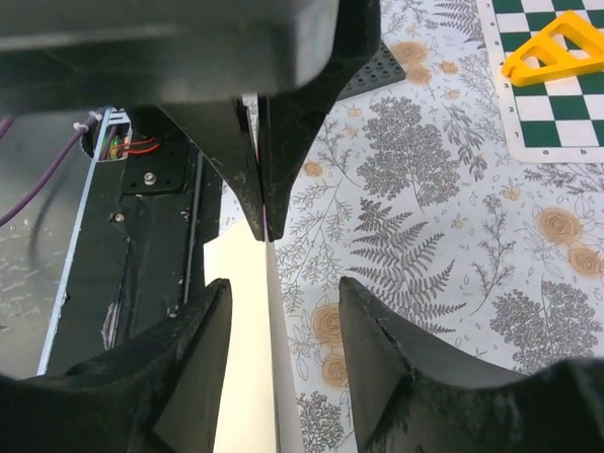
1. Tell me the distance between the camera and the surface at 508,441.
~4.2 cm
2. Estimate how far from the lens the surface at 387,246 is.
~43.1 cm
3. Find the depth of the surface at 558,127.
~48.4 cm
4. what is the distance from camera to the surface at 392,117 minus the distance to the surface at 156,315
~9.9 cm
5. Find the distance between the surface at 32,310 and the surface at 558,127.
~58.2 cm
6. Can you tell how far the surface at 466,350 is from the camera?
~37.8 cm
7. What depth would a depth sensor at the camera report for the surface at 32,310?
~42.1 cm
